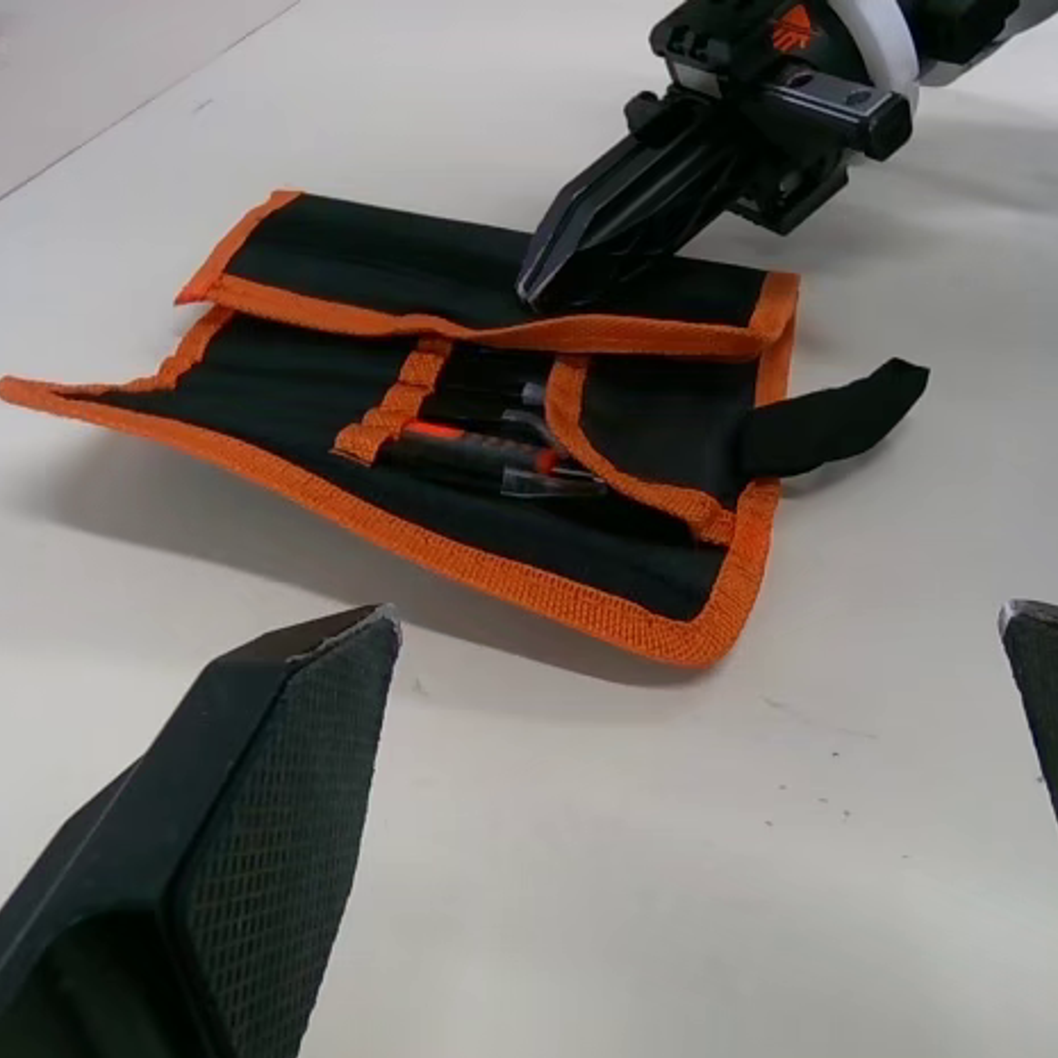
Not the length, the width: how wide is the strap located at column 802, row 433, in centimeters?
1.8 cm
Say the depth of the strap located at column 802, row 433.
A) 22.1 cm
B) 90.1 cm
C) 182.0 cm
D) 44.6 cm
A
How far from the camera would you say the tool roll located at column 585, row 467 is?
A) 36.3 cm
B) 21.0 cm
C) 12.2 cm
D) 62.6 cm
B
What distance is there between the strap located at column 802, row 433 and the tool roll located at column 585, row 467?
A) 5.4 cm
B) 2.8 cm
A
